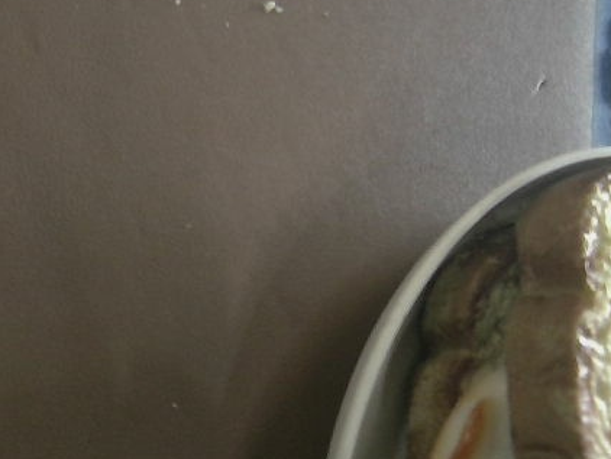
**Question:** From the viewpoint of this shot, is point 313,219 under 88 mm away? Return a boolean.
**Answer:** false

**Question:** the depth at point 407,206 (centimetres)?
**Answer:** 18.8

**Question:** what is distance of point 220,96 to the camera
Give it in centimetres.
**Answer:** 16.4

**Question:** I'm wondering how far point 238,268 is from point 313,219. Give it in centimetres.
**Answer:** 2.4

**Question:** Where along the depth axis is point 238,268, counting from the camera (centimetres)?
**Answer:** 16.5

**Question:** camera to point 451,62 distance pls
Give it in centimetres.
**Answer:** 19.8

